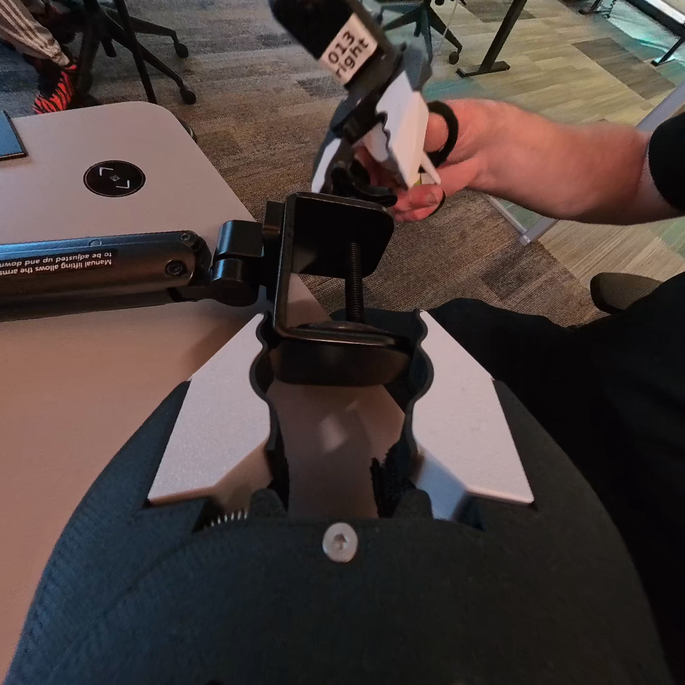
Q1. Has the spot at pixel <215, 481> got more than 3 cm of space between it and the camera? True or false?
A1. True

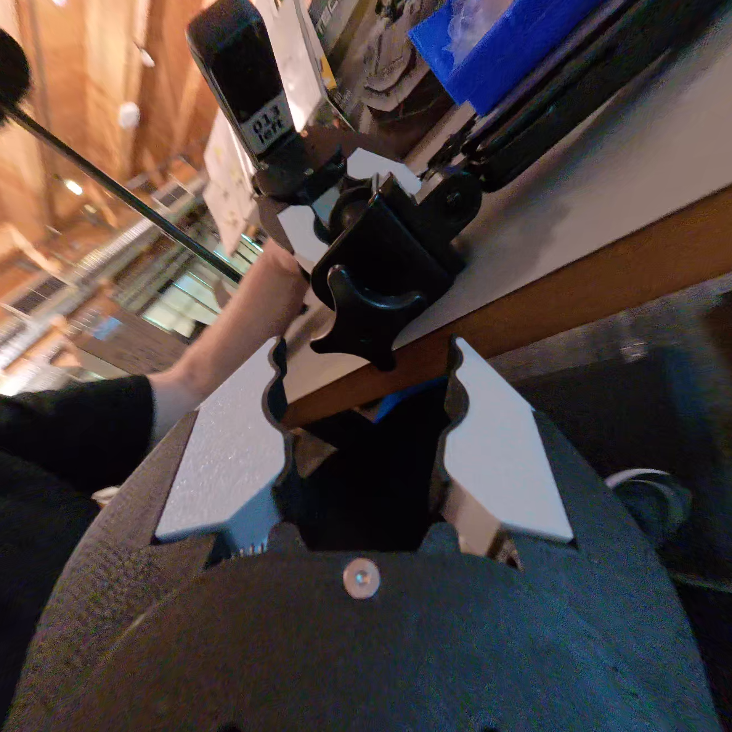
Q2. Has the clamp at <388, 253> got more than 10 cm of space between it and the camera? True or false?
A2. True

